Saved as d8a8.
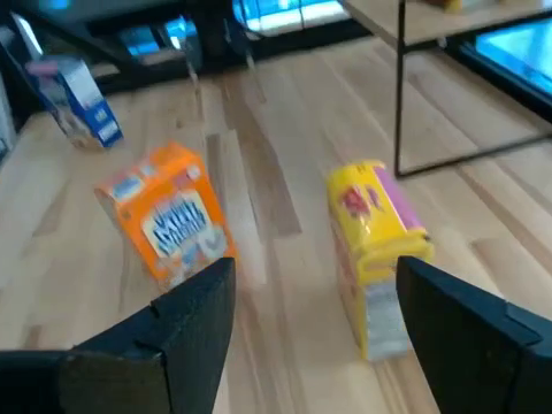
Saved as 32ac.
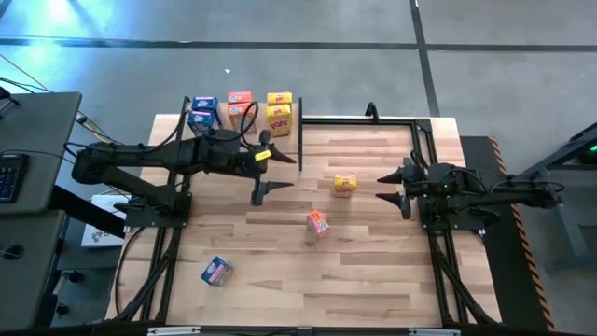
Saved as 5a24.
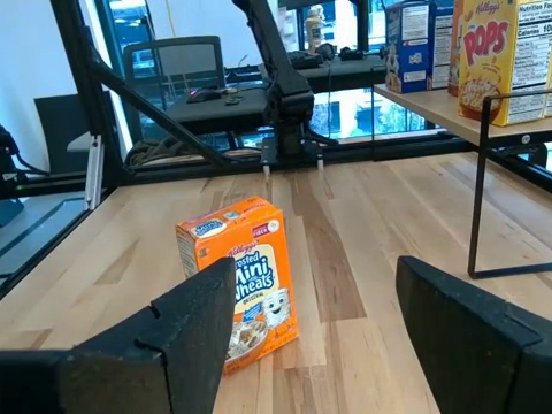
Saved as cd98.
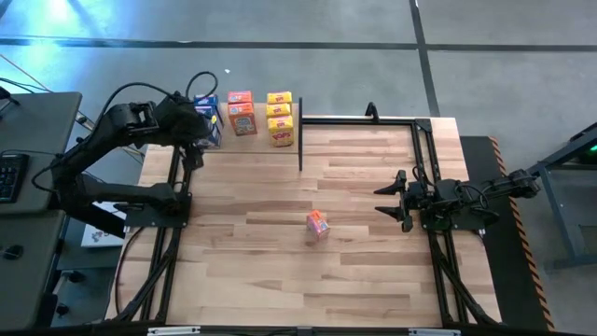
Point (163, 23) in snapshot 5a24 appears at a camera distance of 298 centimeters.
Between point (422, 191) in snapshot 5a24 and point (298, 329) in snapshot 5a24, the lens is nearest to point (298, 329) in snapshot 5a24.
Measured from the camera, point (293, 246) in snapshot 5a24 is 48 centimeters away.
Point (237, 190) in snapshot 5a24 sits 68 centimeters from the camera.
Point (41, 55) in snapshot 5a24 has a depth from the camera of 311 centimeters.
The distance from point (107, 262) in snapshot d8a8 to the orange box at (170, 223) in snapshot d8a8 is 15 centimeters.
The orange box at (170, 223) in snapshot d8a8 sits 29 centimeters from the camera.
